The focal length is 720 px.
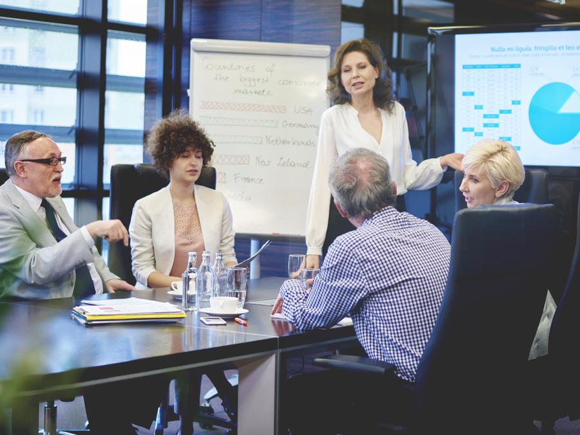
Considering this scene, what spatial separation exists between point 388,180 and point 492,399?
0.63 meters

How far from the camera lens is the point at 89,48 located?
5.08m

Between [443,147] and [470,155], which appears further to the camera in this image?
[443,147]

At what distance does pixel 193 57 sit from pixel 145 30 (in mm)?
1178

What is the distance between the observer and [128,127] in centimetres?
532

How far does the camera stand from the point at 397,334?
1.78 metres

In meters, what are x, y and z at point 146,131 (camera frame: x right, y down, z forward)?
(-1.06, -0.64, 5.32)

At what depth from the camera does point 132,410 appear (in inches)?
92.2

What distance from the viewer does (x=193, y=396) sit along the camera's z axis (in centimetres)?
262

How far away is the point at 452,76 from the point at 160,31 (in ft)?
7.64

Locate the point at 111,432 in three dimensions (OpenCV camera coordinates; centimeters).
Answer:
(-53, 64, 214)

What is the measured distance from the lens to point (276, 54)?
169 inches

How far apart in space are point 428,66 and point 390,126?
834 millimetres

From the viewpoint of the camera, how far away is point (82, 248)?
7.74 feet

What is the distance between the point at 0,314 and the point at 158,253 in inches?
100

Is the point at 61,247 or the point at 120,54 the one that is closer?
the point at 61,247

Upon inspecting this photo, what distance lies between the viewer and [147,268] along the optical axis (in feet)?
9.54

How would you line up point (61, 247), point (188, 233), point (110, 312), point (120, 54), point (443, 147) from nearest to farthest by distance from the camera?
point (110, 312) → point (61, 247) → point (188, 233) → point (443, 147) → point (120, 54)

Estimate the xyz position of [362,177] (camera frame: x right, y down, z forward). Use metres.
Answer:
(0.20, -0.11, 1.93)

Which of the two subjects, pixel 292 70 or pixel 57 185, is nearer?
pixel 57 185

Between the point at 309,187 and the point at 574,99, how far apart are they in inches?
61.0

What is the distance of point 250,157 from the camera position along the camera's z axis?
429cm

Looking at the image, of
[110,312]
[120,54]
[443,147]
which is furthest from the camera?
[120,54]
